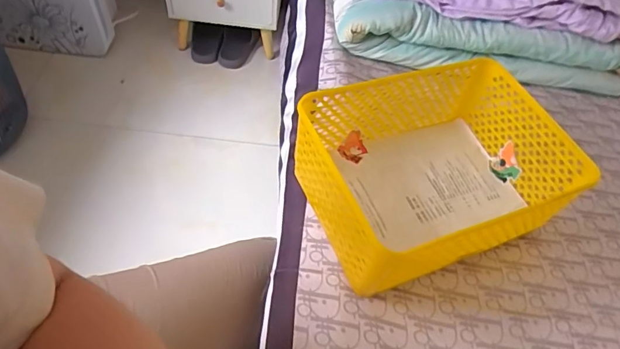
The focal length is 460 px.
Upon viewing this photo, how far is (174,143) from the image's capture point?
1.27m

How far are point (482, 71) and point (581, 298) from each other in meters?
0.29

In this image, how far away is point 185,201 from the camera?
4.280 feet

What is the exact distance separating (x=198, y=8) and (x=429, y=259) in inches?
44.32

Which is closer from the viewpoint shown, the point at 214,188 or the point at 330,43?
the point at 330,43

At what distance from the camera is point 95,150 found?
129.3cm

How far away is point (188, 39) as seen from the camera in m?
1.45

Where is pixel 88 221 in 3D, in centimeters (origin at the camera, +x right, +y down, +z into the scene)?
(-64.2, 13.5, 132.5)

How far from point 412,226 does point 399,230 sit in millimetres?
18

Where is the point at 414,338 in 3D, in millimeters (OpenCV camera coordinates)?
(107, 168, 468)

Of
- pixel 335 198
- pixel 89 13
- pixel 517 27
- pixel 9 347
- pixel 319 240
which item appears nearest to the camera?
pixel 9 347

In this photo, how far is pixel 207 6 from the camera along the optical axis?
1.31m

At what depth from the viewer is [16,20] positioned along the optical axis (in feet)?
4.15

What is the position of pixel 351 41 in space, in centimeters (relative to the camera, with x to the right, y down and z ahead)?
(6.4, -20.5, 70.6)

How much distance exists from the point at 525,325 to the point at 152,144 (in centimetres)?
106.2

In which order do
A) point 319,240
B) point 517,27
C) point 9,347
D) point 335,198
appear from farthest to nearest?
point 517,27, point 319,240, point 335,198, point 9,347

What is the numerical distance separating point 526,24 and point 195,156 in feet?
2.93

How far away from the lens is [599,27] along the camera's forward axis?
643 millimetres

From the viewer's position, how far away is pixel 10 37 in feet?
4.34

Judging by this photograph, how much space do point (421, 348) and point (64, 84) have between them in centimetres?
127.7

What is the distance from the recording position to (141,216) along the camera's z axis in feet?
4.33

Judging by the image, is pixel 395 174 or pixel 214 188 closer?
pixel 395 174

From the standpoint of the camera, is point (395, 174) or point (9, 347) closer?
point (9, 347)
